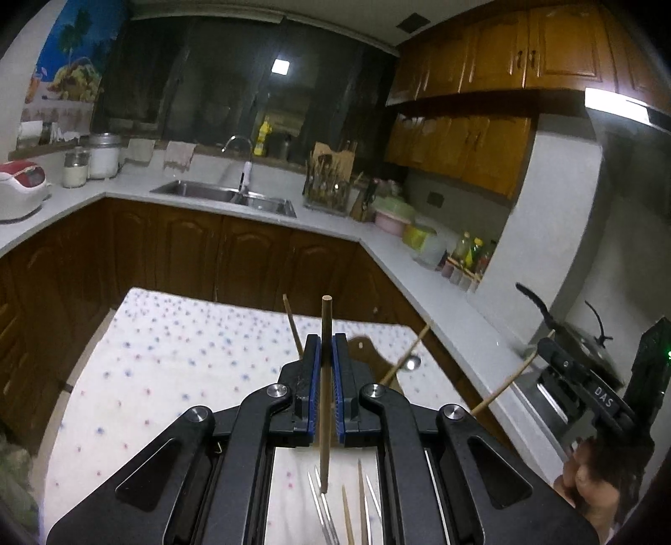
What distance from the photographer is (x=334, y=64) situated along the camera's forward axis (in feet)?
4.774

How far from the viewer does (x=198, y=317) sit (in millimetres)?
512

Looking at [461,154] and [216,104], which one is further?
[216,104]

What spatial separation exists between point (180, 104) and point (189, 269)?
4.138ft

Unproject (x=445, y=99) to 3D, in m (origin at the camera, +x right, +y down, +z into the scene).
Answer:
(0.636, -0.916, 1.011)

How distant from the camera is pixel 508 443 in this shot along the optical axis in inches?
14.30

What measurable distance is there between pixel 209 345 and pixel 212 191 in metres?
1.261

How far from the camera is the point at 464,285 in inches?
40.67

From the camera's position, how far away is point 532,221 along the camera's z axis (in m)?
0.684

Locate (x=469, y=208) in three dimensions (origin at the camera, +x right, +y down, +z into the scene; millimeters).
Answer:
(838, -385, 1283)

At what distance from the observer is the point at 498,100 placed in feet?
2.339

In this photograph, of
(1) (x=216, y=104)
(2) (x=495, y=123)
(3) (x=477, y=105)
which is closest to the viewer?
(2) (x=495, y=123)

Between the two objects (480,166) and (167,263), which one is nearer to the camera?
(480,166)

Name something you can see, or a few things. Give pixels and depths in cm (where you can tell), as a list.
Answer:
- holder (369,356)
- desk (168,356): 39.1 cm

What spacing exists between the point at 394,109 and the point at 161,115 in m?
1.718

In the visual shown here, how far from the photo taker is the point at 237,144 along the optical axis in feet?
4.851

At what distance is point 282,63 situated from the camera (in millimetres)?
1388

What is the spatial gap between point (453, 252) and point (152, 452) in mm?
1400
